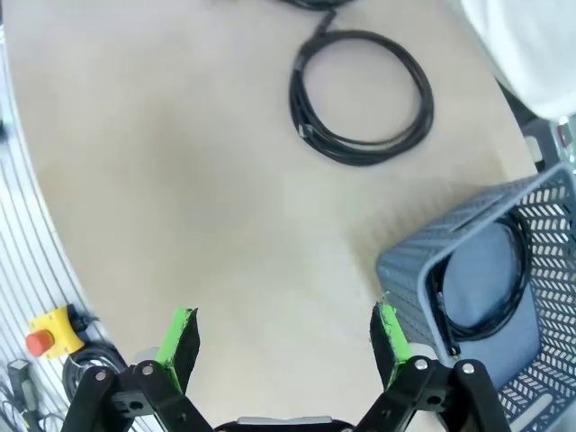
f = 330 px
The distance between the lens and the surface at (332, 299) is 34 centimetres.
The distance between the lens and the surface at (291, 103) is 33 centimetres.
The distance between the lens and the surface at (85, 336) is 45 centimetres.
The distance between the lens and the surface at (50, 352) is 40 centimetres.
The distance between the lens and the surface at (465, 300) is 35 centimetres.
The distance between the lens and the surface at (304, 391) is 34 centimetres.
